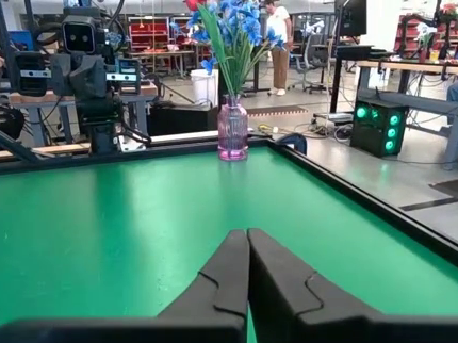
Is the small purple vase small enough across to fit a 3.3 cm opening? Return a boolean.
False
